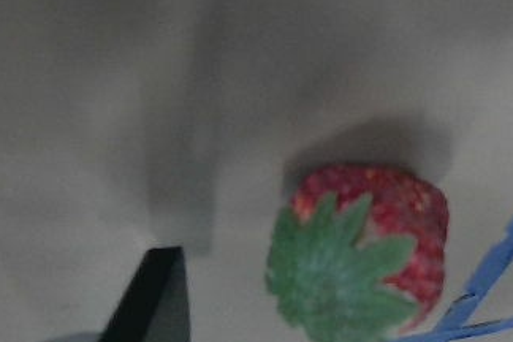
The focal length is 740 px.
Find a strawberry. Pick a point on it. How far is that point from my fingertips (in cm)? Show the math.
Where the fingertips would meet: at (388, 264), depth: about 15.9 cm
Strawberry: at (360, 236), depth: about 12.1 cm
Forward = object depth - fingertip depth = 12.1 - 15.9 = -3.8 cm
Right of the fingertips: about -0.7 cm
Down from the fingertips: about -1.4 cm
Straight-line distance = sqrt(forward^2 + right^2 + down^2) = sqrt((-3.8)^2 + (-0.7)^2 + (-1.4)^2) = 4.1 cm
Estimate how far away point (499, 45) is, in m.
0.122
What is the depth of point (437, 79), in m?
0.125
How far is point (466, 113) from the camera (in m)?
0.136
